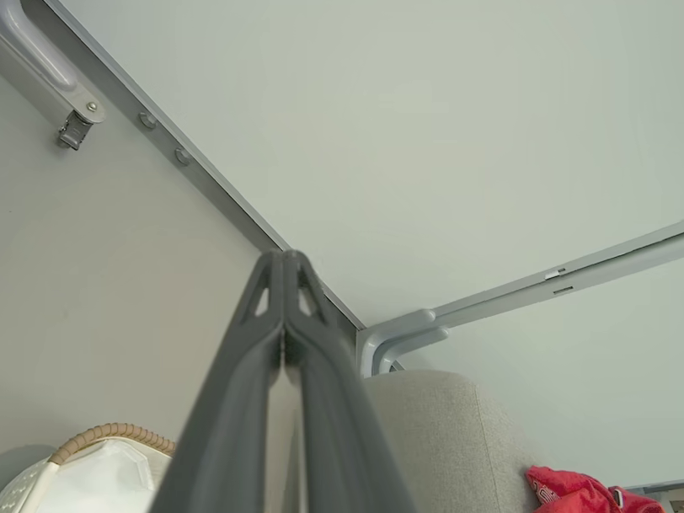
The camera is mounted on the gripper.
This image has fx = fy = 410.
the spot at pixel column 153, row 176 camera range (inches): 27
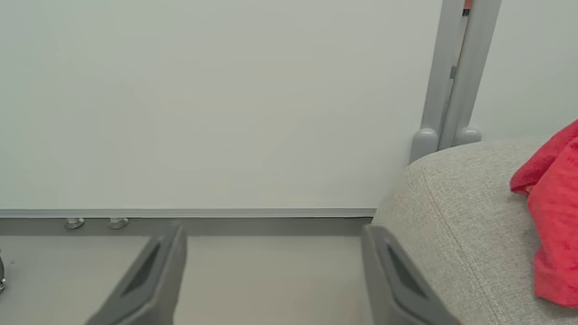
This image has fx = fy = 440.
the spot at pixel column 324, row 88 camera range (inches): 28
